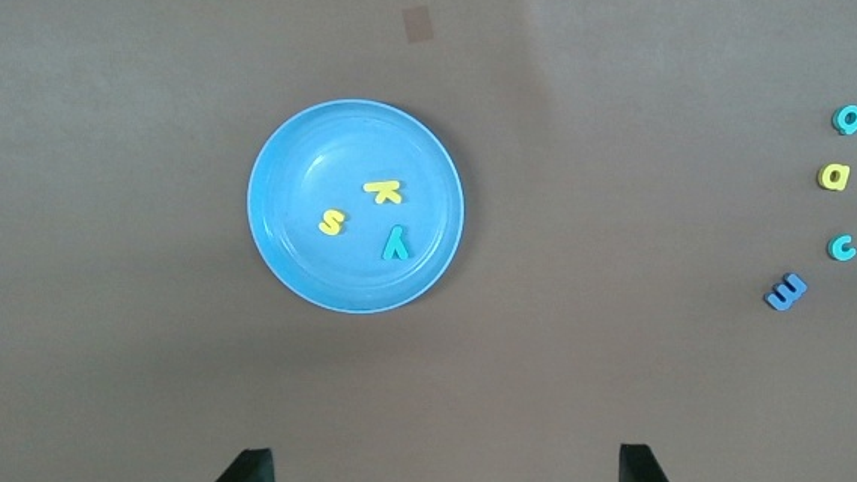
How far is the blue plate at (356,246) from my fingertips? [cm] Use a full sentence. The blue plate at (356,246) is located 41.8 cm from the end effector's fingertips.
